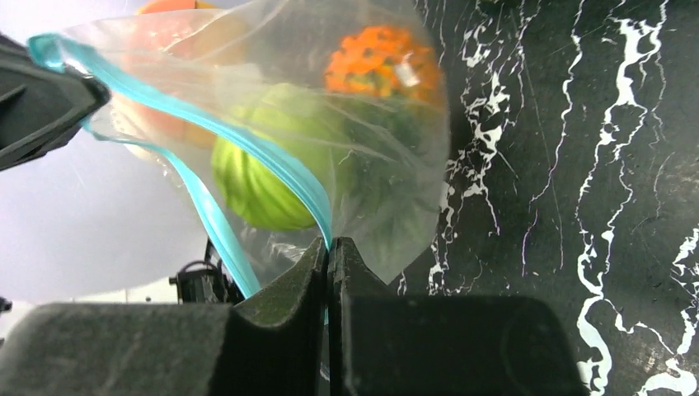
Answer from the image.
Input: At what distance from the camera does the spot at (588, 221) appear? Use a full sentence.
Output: The camera's distance to the spot at (588, 221) comes out to 10.0in.
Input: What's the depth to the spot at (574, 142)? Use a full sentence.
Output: The z-distance from the camera to the spot at (574, 142) is 10.6in.
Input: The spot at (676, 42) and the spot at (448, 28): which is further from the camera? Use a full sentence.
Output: Of the pair the spot at (676, 42) and the spot at (448, 28), the one farther out is the spot at (448, 28).
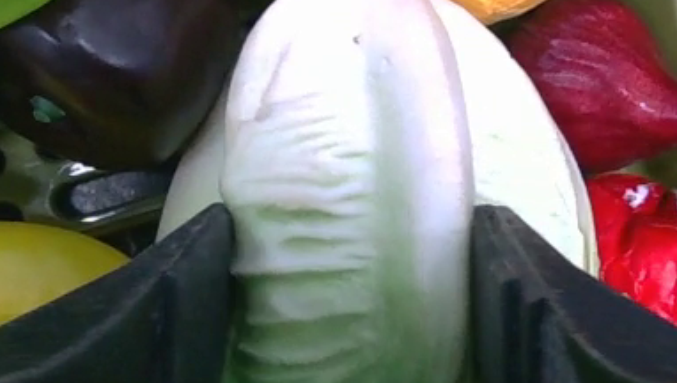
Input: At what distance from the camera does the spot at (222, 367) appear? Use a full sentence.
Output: The camera's distance to the spot at (222, 367) comes out to 5.0in.
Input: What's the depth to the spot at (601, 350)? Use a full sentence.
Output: The z-distance from the camera to the spot at (601, 350) is 2.9in.
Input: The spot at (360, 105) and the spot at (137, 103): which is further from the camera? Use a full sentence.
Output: Of the pair the spot at (360, 105) and the spot at (137, 103), the one farther out is the spot at (137, 103).
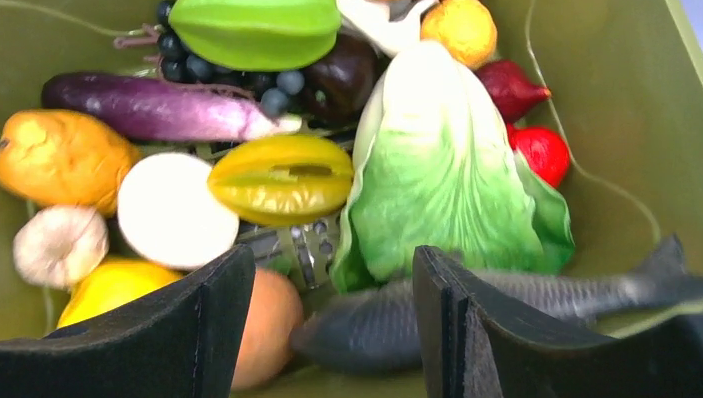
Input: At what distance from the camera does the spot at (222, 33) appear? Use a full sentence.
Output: The camera's distance to the spot at (222, 33) comes out to 9.7in.
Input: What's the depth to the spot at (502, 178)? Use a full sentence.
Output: The z-distance from the camera to the spot at (502, 178) is 9.9in.
